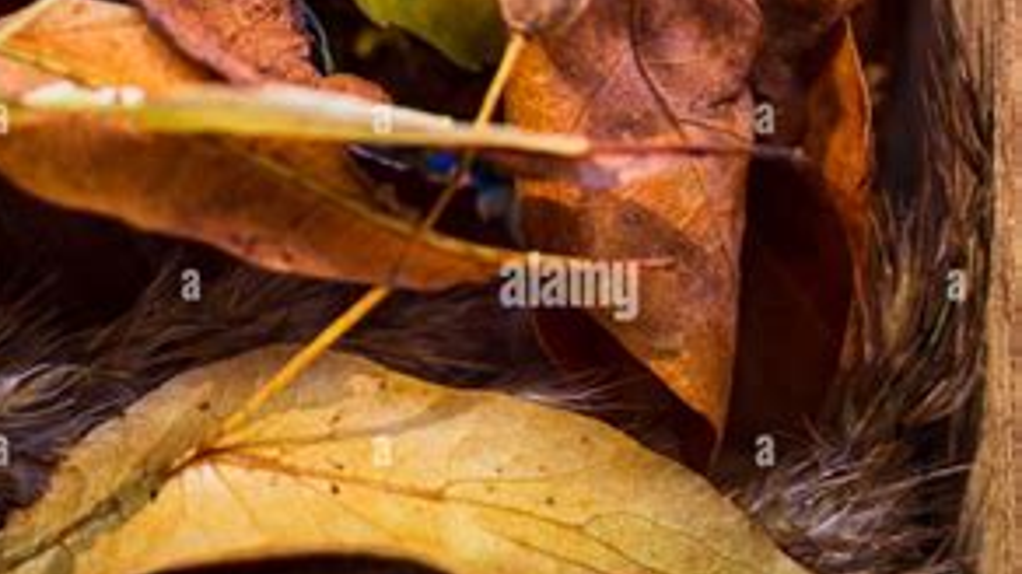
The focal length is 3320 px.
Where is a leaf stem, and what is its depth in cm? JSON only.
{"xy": [379, 288], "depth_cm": 24.1}
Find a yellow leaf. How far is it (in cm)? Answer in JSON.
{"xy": [379, 505], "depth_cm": 24.2}
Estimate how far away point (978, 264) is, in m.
0.258
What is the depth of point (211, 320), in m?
0.259
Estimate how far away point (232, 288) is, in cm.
26.0
